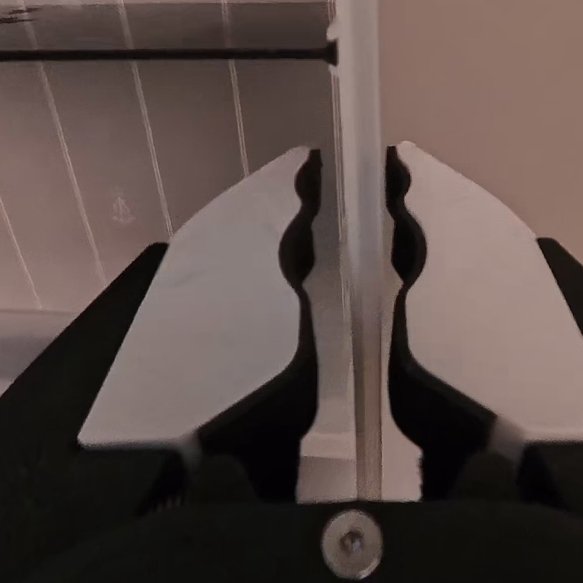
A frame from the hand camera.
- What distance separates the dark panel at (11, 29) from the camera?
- The z-distance from the camera to the dark panel at (11, 29) is 15.6 cm.
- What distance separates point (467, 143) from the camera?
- The z-distance from the camera to point (467, 143) is 16.7 cm.
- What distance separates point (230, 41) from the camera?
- The z-distance from the camera to point (230, 41) is 12.5 cm.
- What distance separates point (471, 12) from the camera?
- The z-distance from the camera to point (471, 12) is 14.0 cm.
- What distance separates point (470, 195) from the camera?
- The z-distance from the camera to point (470, 195) is 10.1 cm.
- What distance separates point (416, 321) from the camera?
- The z-distance from the camera to point (416, 321) is 8.0 cm.
